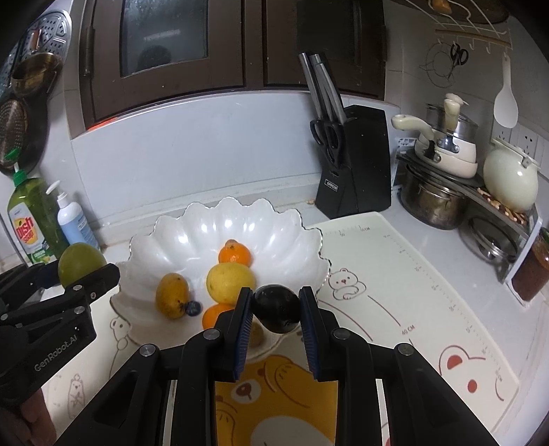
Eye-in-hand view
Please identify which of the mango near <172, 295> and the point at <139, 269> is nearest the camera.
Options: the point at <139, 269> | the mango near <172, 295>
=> the mango near <172, 295>
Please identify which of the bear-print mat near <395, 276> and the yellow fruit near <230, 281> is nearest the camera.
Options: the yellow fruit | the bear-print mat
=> the yellow fruit
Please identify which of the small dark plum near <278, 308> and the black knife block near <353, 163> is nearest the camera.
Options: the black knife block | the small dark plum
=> the small dark plum
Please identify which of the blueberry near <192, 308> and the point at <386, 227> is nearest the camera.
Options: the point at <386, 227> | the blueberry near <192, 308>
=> the blueberry near <192, 308>
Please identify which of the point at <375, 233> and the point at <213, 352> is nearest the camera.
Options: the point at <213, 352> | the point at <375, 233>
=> the point at <213, 352>
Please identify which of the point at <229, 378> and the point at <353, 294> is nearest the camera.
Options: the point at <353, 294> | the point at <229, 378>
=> the point at <229, 378>
